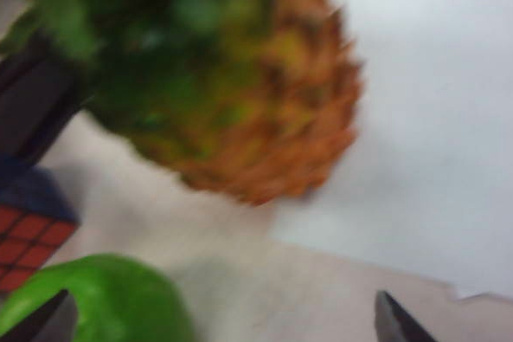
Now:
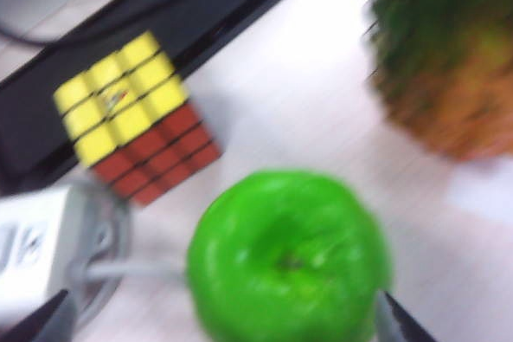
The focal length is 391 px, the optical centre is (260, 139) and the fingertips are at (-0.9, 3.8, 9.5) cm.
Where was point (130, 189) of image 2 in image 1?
out of view
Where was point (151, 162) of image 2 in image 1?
out of view
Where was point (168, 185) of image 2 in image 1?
[31, 267]
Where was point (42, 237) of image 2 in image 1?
out of view
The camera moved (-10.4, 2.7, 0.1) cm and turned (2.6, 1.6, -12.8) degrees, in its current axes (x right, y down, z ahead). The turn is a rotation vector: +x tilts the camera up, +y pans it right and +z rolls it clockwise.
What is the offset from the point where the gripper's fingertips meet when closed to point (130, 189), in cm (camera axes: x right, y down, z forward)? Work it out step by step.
Same point in image 1: out of view, so can't triangulate
Depth by eye ≈ 20.6 cm
Right of the camera = (x - centre x) · depth / focal length = (130 - 260) · 20.6 / 391 = -6.8 cm
Down from the camera = (y - centre y) · depth / focal length = (189 - 139) · 20.6 / 391 = 2.6 cm
From the fingertips = (right, down, depth) - fingertips = (-6.8, 2.6, 20.6) - (-0.9, 3.8, 9.5) = (-5.9, -1.2, 11.1) cm
Between the fingers? no
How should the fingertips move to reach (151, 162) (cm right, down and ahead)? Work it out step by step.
Same point in image 1: out of view, so can't triangulate
Depth by eye ≈ 20.0 cm
Right of the camera = (x - centre x) · depth / focal length = (151 - 260) · 20.0 / 391 = -5.6 cm
Down from the camera = (y - centre y) · depth / focal length = (162 - 139) · 20.0 / 391 = 1.2 cm
From the fingertips = (right, down, depth) - fingertips = (-5.6, 1.2, 20.0) - (-0.9, 3.8, 9.5) = (-4.7, -2.6, 10.5) cm
Between the fingers? no
